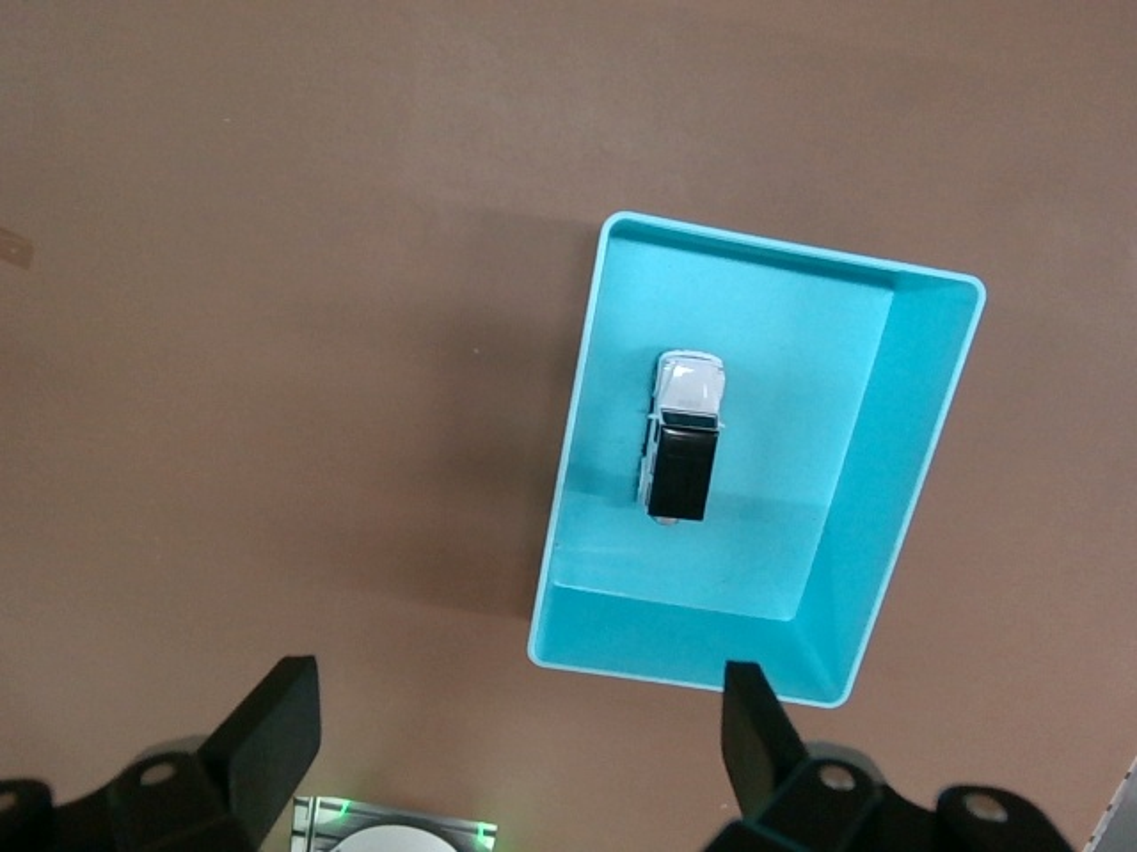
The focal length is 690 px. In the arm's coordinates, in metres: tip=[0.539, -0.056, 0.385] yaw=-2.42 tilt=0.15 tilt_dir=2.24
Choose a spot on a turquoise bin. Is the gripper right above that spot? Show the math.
Turquoise bin: pixel (842, 347)
Spot straight below the gripper: (557, 376)
Gap right in the image ≈ 0.220 m
Gap up in the image ≈ 0.020 m
Image right, in the arm's axes = (cos(yaw), sin(yaw)) = (cos(-2.42), sin(-2.42)) = (-0.751, -0.661)
Image up, in the arm's axes = (-sin(yaw), cos(yaw)) = (0.661, -0.751)
Move = gap right · image right + gap up · image up = 0.220 · (-0.751, -0.661) + 0.020 · (0.661, -0.751) = (-0.152, -0.160) m
New position = tip + move = (0.539, -0.056) + (-0.152, -0.160) = (0.387, -0.216) m
Length of the move = √((-0.152)² + (-0.160)²) = 0.221 m
Lined up (within 0.02 m)? 0.221 ≥ 0.02, so no
